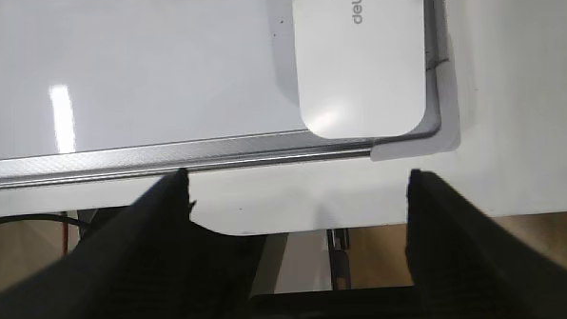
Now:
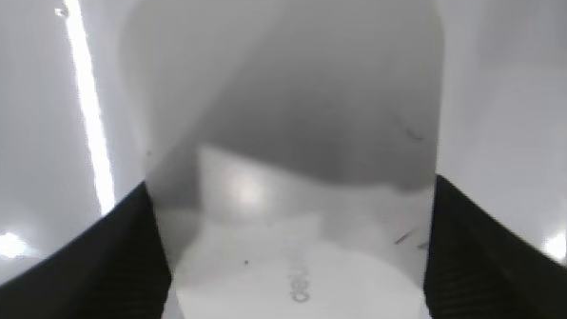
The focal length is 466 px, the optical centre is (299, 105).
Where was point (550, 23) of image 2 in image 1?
out of view
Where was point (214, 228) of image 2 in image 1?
out of view
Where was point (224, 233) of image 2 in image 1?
out of view
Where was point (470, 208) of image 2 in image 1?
on the gripper
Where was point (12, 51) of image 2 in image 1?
out of view
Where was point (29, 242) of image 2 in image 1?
out of view
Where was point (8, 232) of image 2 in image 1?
out of view
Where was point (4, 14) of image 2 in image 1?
out of view
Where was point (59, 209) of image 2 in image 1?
out of view
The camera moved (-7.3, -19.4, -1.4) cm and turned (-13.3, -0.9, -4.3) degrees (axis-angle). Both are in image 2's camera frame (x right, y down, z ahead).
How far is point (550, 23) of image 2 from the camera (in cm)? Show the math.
Same point in image 1: out of view, so can't triangulate
Depth by eye ≈ 20.0 cm
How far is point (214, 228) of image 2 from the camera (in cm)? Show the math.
Same point in image 1: out of view, so can't triangulate
Depth by eye ≈ 10.9 cm
